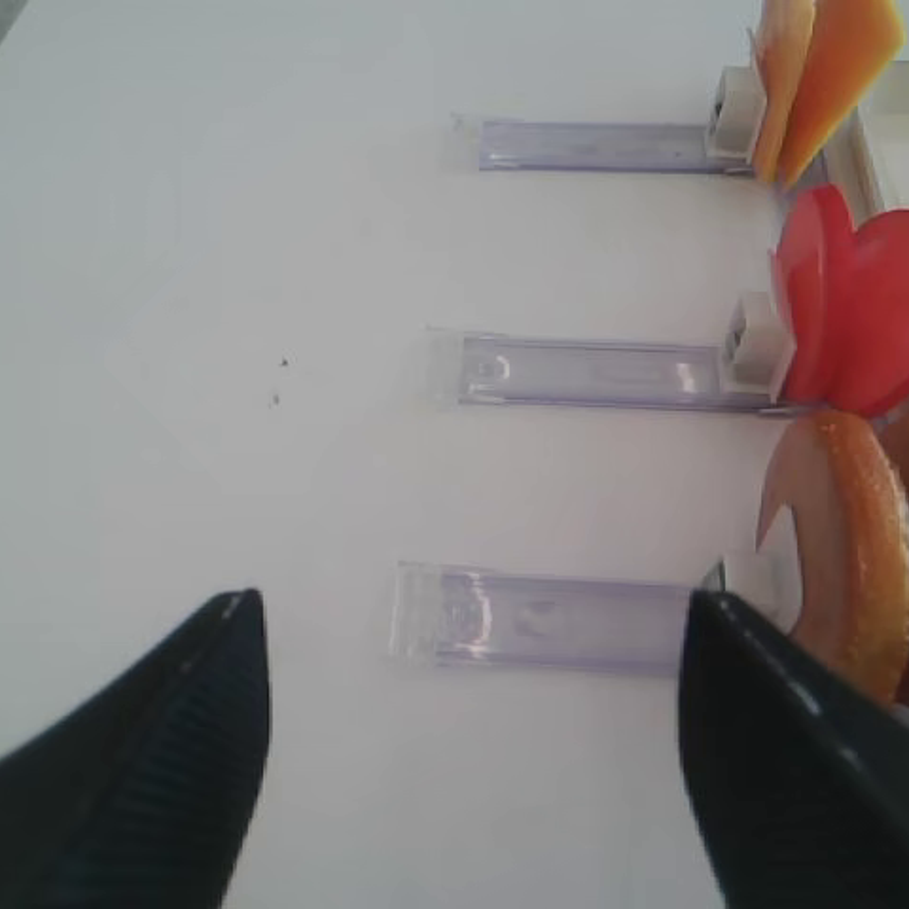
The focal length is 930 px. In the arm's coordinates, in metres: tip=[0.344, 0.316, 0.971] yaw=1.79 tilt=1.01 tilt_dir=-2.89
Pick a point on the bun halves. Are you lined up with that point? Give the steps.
Bun halves: at (843, 552)
Going straight down, the gripper lands at: (507, 897)
Error right in the picture ≈ 0.092 m
Error up in the picture ≈ 0.064 m
Picture right, in the arm's axes = (cos(yaw), sin(yaw)) = (cos(1.79), sin(1.79)) = (-0.217, 0.976)
Picture up, in the arm's axes = (-sin(yaw), cos(yaw)) = (-0.976, -0.217)
Move = error right × picture right + error up × picture up = 0.092 × (-0.217, 0.976) + 0.064 × (-0.976, -0.217) = (-0.082, 0.076) m
Target = tip + move = (0.344, 0.316) + (-0.082, 0.076) = (0.262, 0.392) m
Distance to move = √((-0.082)² + 0.076²) = 0.112 m
Lined up (within 0.02 m)? 0.112 ≥ 0.02, so no
